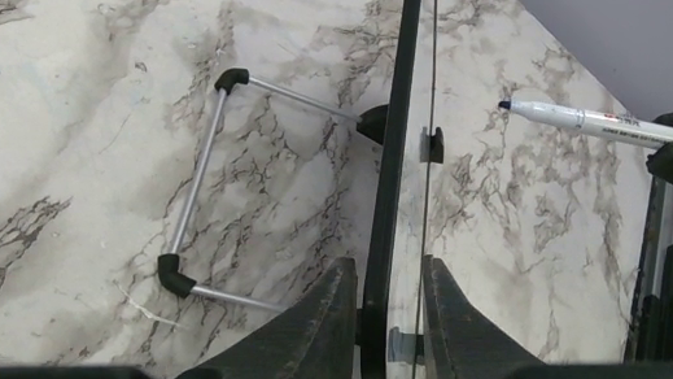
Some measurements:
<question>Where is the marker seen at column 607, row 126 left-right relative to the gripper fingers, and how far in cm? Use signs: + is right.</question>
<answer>8.4</answer>
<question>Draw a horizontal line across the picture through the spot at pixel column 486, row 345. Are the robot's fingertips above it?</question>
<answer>yes</answer>
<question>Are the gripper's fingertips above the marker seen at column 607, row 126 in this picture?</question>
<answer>no</answer>
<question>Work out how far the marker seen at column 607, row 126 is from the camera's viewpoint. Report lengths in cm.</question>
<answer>22.3</answer>
